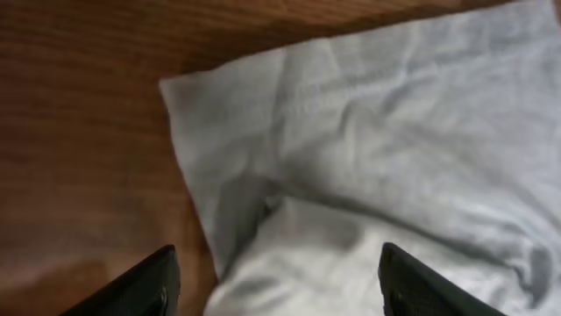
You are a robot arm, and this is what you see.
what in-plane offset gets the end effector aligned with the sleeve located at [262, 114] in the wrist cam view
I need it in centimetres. 0.6 left / 4.2 up
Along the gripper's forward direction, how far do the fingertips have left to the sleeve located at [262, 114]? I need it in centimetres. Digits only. 2.8
